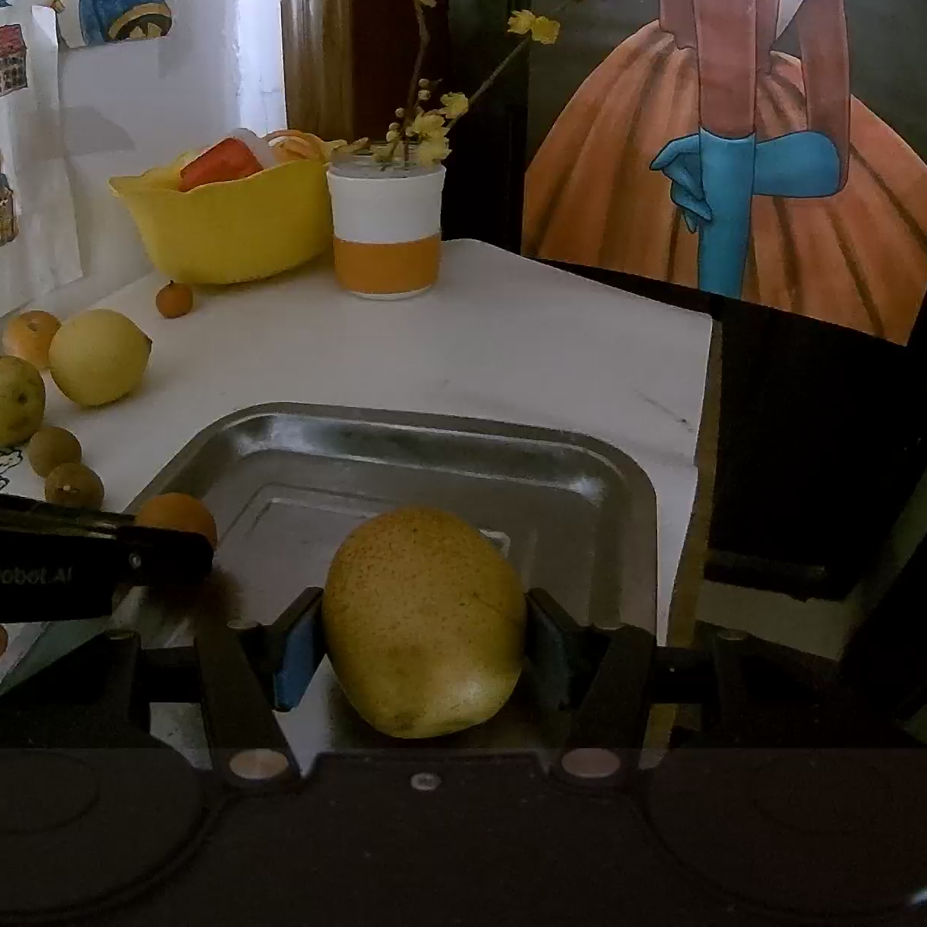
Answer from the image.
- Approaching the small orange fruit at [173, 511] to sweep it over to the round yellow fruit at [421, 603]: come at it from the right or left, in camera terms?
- Left
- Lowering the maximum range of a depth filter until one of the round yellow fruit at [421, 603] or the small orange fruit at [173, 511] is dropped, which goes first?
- The small orange fruit
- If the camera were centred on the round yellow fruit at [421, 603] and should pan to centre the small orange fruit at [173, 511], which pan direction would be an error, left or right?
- Right
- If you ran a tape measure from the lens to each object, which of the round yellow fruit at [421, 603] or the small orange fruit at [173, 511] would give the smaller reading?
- The round yellow fruit
